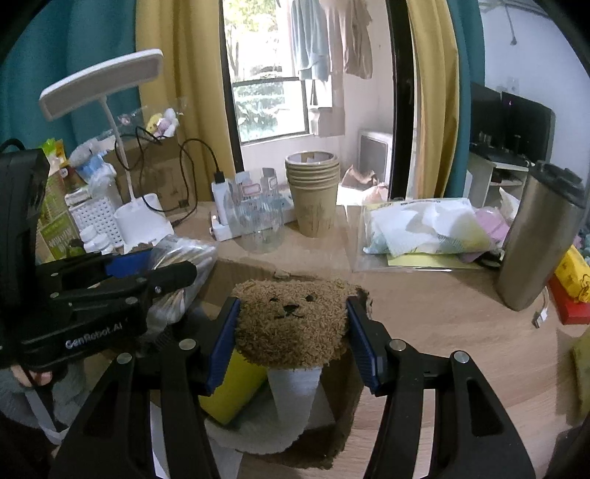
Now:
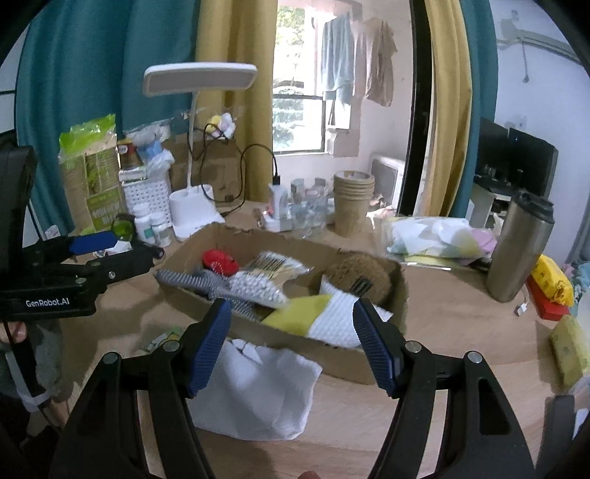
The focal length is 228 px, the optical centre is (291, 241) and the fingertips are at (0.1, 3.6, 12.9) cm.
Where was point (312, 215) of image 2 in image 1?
[260, 216]
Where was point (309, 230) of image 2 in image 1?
[261, 234]
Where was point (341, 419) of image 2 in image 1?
out of view
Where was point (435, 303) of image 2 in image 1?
[429, 326]
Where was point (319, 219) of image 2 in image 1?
[269, 220]
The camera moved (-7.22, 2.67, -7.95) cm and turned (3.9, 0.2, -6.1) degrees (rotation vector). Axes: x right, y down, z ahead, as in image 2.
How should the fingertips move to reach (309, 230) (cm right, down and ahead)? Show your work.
Same point in image 1: (261, 234)
Lens distortion: small
Corrected for the turn = (261, 234) rotated by (-3.9, -0.2, 6.1) degrees = (260, 246)
Shift in x = 260 - 309 = -49 px
Pixels from centre = 260 - 291 = -31 px
Depth = (focal length · move right - pixels from centre · move ahead) / shift = (228 · (-7.22) - (-31) · (-7.95)) / (-49) = (-1646.16 - 246.45) / (-49) = -1892.61 / (-49) = 38.6 cm
Right of the camera ≈ 3.2 cm
Down from the camera ≈ -1.8 cm
Offset = (right, down, depth) - fingertips = (3.2, -1.8, 38.6) - (0.1, 3.6, 12.9) = (3.1, -5.4, 25.7) cm
Would closing now pinch that exact spot? no
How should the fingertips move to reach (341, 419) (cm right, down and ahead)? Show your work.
Same point in image 1: out of view, so can't triangulate
Depth by eye ≈ 15.2 cm
Right of the camera ≈ 4.4 cm
Down from the camera ≈ 15.7 cm
Offset = (right, down, depth) - fingertips = (4.4, 15.7, 15.2) - (0.1, 3.6, 12.9) = (4.3, 12.1, 2.3) cm
Would closing now pinch that exact spot? no
